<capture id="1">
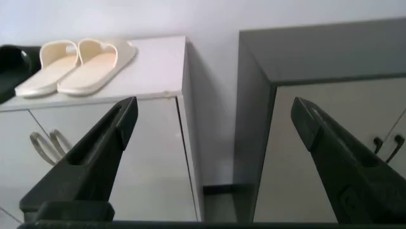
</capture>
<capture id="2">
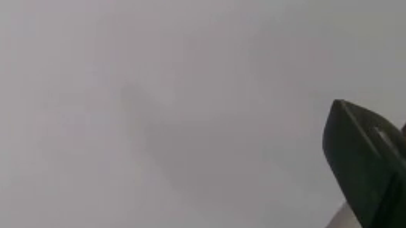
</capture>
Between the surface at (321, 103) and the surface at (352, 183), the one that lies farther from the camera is the surface at (321, 103).
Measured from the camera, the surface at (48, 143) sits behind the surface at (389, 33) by 79 mm.
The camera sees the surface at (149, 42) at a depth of 254 mm.
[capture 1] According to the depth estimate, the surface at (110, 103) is 422 mm from the camera.
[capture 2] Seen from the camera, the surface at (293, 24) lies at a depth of 238 mm.
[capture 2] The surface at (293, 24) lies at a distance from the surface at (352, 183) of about 125 mm.
